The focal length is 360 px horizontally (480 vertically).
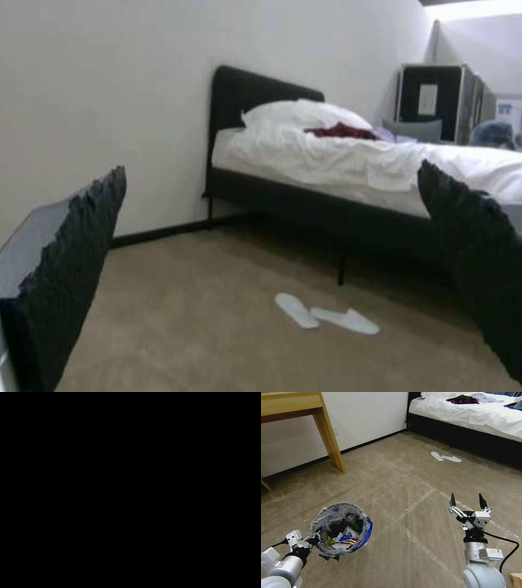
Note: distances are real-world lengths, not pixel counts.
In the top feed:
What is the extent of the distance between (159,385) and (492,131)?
1.604 metres

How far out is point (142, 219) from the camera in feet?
6.429

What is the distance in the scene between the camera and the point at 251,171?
6.707 ft

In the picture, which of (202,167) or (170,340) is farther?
(202,167)

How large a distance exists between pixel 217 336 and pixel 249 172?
0.950 meters

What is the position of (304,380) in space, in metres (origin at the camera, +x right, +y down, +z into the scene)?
(0.127, 0.410, 1.079)

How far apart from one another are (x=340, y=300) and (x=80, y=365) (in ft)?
3.451

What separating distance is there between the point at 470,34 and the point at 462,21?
207mm

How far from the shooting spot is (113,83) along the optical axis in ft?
5.668

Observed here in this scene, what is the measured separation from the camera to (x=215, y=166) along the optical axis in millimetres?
2246

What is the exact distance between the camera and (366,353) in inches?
49.55

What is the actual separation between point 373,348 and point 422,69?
3825 mm

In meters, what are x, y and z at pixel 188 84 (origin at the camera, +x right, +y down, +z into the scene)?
(-0.423, -0.491, 2.083)

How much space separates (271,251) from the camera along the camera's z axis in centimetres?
209.5

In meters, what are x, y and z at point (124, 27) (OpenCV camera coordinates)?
(-0.675, -0.629, 1.731)

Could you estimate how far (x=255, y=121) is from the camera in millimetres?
2166

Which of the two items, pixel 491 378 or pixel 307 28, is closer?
pixel 491 378

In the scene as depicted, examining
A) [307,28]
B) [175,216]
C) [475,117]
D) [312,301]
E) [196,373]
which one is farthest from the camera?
[475,117]

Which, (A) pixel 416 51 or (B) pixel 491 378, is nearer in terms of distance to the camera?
(B) pixel 491 378

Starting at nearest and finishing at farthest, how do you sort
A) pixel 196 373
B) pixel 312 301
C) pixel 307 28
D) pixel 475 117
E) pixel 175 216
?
pixel 196 373 → pixel 312 301 → pixel 175 216 → pixel 307 28 → pixel 475 117

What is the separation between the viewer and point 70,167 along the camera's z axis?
1.622m

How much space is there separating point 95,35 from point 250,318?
119.5 centimetres

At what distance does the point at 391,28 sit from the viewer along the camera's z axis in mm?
4242
